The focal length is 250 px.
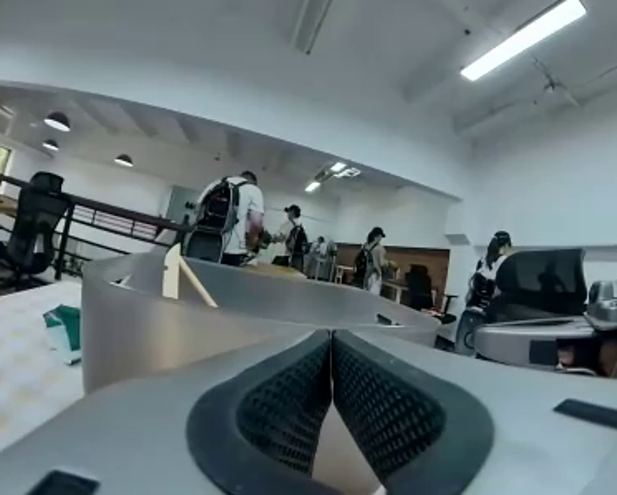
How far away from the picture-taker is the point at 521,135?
2.821 m

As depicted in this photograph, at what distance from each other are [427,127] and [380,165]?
3.866 feet

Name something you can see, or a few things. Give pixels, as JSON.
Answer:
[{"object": "hanger", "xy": [171, 273]}]

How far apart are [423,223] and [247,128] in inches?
145.78

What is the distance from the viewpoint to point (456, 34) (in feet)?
6.610

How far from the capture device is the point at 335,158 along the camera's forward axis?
3.160 meters

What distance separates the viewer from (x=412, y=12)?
1942mm

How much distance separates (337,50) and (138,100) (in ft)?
8.845

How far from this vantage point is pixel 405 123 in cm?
333.0

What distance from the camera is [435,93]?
302.5 centimetres

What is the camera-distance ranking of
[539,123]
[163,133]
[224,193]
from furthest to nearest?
[163,133] > [539,123] > [224,193]

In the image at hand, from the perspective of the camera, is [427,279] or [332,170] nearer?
[427,279]

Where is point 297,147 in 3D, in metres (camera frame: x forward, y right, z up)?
(3.046, -0.150, 1.275)

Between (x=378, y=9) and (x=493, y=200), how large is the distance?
10.414 ft

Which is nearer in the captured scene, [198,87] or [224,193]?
[224,193]

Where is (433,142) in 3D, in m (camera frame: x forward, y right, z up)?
(3.473, 1.980, 1.641)

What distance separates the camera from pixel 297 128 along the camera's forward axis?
295.2cm

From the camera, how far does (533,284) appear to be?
0.729m
